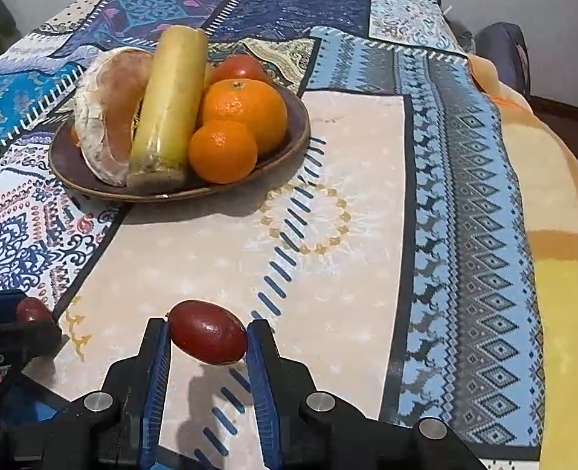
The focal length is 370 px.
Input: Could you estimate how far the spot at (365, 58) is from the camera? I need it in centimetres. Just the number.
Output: 37.1
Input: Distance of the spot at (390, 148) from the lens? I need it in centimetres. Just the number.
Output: 25.5
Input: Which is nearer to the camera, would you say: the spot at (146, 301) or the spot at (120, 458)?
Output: spot at (120, 458)
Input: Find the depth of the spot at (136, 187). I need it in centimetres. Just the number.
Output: 18.9
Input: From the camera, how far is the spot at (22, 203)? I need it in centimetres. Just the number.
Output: 21.8
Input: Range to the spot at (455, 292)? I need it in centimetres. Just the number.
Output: 18.6
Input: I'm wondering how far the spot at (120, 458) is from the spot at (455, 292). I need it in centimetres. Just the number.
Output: 17.7
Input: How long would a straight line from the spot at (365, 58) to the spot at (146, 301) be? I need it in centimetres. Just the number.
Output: 33.7
